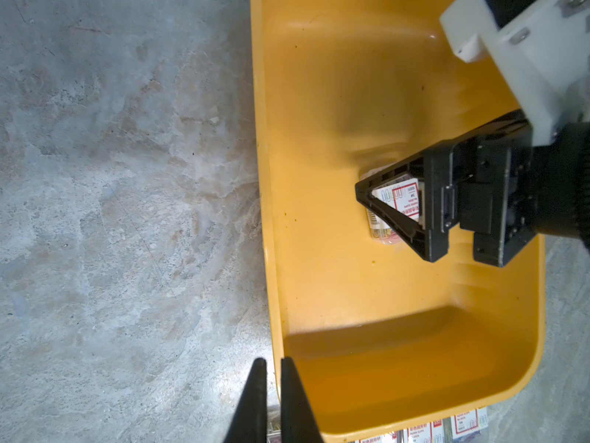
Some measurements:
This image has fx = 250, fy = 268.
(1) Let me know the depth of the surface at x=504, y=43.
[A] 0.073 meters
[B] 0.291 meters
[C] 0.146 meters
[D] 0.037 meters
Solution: C
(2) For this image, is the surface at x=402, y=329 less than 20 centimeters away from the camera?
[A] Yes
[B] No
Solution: B
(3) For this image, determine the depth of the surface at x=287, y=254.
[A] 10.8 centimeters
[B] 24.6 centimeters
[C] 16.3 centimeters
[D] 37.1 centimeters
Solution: B
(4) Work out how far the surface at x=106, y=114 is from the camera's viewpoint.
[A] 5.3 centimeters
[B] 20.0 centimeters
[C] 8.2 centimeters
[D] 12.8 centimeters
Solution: B
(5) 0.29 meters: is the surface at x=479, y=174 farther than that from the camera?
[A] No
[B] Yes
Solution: A
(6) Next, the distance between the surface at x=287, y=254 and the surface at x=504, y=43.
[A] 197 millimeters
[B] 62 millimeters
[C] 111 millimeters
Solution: A
